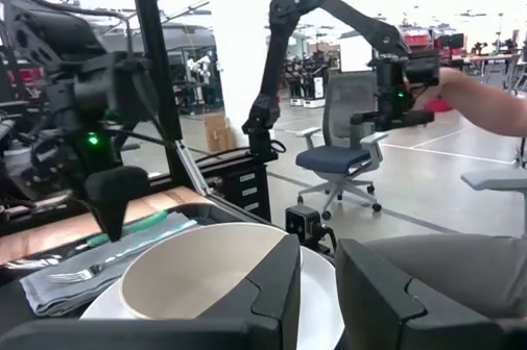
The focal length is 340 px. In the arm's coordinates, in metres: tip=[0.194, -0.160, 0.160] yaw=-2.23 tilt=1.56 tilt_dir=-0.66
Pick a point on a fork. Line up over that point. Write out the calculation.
Fork: pixel (74, 276)
Going straight down, the gripper lands: below the image
Gap right in the image: about -0.291 m
Gap up in the image: about 0.260 m
Image right, in the arm's axes = (cos(yaw), sin(yaw)) = (cos(-2.23), sin(-2.23)) = (-0.612, -0.790)
Image up, in the arm's axes = (-sin(yaw), cos(yaw)) = (0.790, -0.612)
Move = gap right * image right + gap up * image up = -0.291 * (-0.612, -0.790) + 0.260 * (0.790, -0.612) = (0.383, 0.071) m
New position = tip + move = (0.194, -0.160) + (0.383, 0.071) = (0.577, -0.089) m
Distance to move = sqrt(0.383^2 + 0.071^2) = 0.390 m
Lined up before the move (within 0.02 m)? 0.390 >= 0.02, so no
